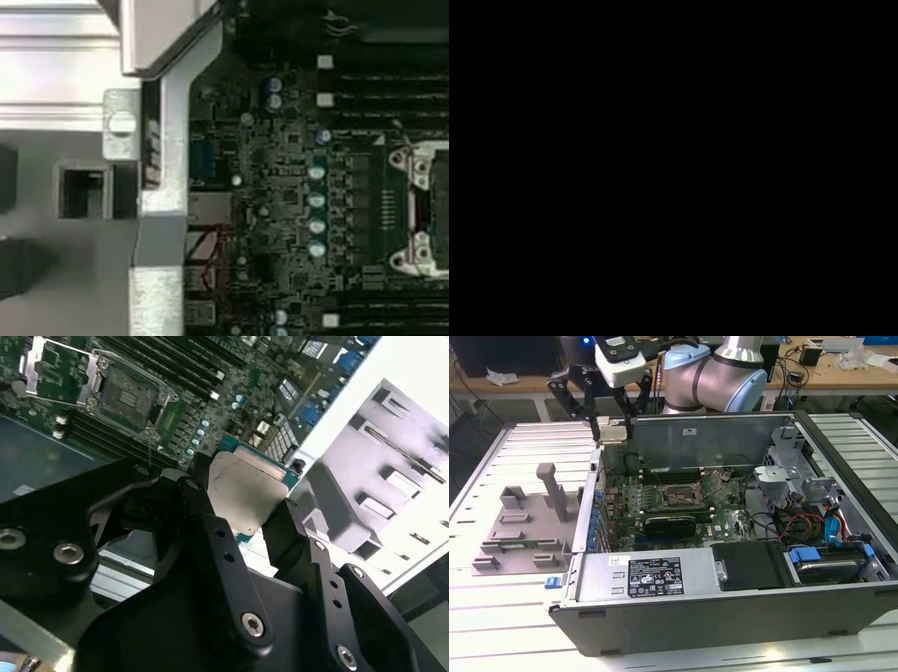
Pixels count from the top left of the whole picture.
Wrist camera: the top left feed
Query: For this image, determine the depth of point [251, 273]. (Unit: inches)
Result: ~14.0 in
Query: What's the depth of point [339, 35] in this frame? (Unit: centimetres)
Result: ~34.8 cm
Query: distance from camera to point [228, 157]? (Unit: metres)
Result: ~0.362 m
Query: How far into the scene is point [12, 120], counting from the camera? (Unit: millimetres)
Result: ~385 mm
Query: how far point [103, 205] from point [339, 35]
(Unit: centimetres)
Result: ~15.1 cm
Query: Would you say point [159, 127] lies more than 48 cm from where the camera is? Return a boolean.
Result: false
